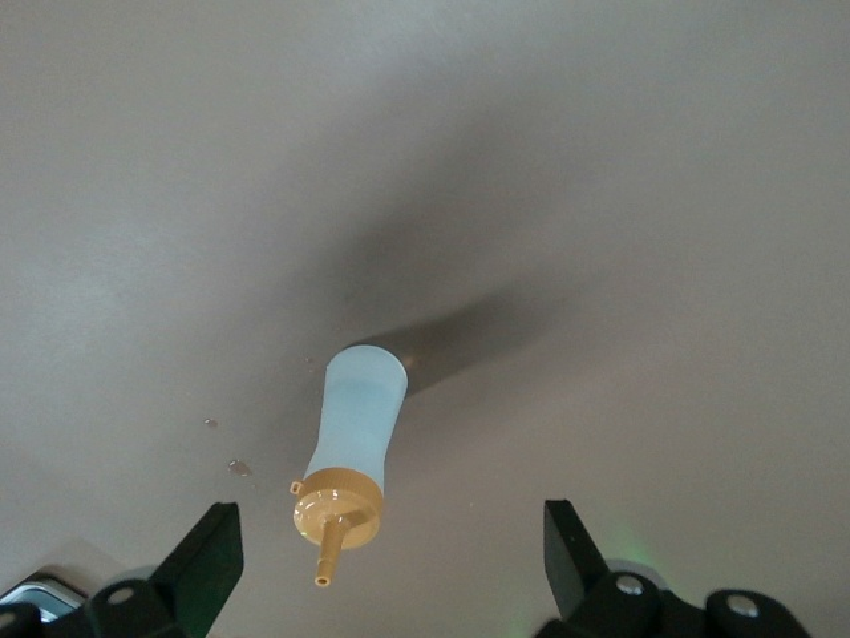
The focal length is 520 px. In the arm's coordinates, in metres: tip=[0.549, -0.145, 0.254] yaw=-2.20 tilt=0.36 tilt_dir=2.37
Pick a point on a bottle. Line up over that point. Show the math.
Bottle: pixel (356, 424)
Going straight down, the gripper lands at: (428, 246)
Error right in the image ≈ -0.047 m
Error up in the image ≈ -0.100 m
Image right, in the arm's axes = (cos(yaw), sin(yaw)) = (cos(-2.20), sin(-2.20)) = (-0.589, -0.808)
Image up, in the arm's axes = (-sin(yaw), cos(yaw)) = (0.808, -0.589)
Move = error right × image right + error up × image up = -0.047 × (-0.589, -0.808) + (-0.100) × (0.808, -0.589) = (-0.053, 0.097) m
New position = tip + move = (0.549, -0.145) + (-0.053, 0.097) = (0.496, -0.048) m
Length of the move = √((-0.053)² + 0.097²) = 0.111 m
Lined up to begin with (within 0.02 m)? 0.111 ≥ 0.02, so no
